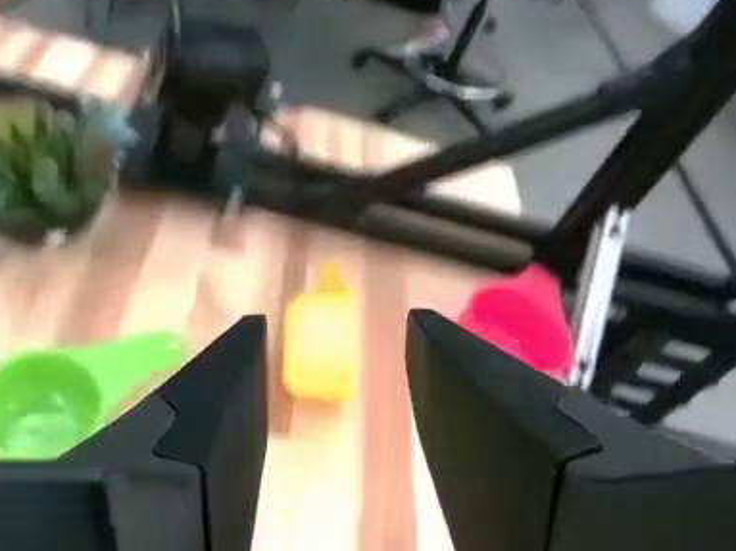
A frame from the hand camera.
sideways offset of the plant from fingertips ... 18.1 cm left
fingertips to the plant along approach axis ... 30.8 cm
